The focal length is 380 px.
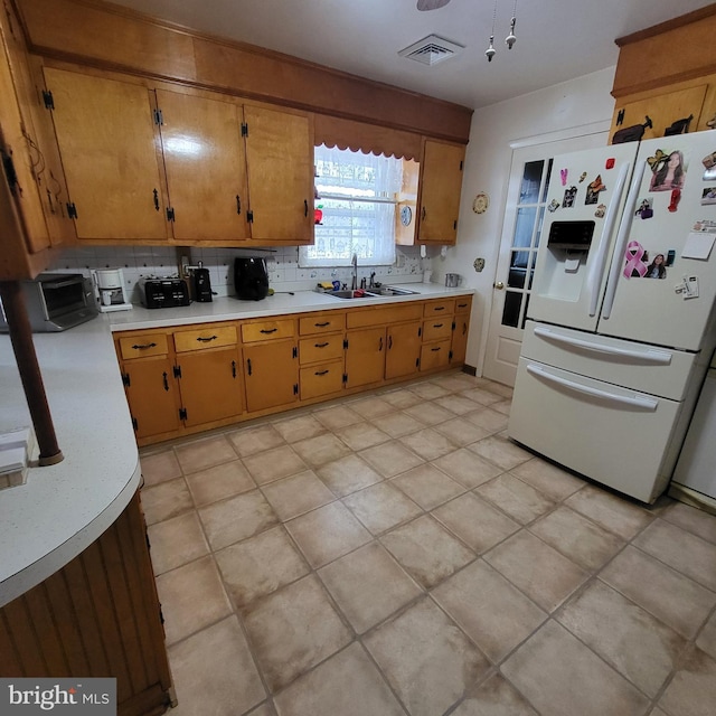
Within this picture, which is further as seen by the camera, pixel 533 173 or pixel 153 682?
pixel 533 173

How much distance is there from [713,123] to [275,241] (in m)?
2.68

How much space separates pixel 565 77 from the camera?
9.19 ft

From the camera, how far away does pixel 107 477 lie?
832 mm

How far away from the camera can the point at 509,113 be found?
3.27 metres

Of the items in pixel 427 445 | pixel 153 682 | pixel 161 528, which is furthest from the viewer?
pixel 427 445

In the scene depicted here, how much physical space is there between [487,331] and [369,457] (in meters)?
2.00

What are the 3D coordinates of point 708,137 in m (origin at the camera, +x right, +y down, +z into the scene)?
(1.52, -0.96, 1.64)

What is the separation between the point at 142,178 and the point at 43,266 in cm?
169

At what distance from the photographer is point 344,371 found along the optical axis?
3.18 metres

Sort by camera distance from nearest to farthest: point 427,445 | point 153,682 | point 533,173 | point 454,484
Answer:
point 153,682
point 454,484
point 427,445
point 533,173

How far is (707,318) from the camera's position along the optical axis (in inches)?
68.2

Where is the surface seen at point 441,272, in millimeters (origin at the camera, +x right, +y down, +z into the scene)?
(909, -933, 4121)

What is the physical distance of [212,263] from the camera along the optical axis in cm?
294

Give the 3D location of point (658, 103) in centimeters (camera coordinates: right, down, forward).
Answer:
(177, -150, 223)

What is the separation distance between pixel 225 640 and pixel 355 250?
310 centimetres

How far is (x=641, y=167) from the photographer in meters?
1.83

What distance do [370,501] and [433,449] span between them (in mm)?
706

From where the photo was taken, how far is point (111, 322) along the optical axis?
2.18 metres

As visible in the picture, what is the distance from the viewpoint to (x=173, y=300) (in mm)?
2596

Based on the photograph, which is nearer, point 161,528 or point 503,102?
point 161,528

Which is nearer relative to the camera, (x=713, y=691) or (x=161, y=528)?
(x=713, y=691)

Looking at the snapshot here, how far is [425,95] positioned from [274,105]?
4.50 feet
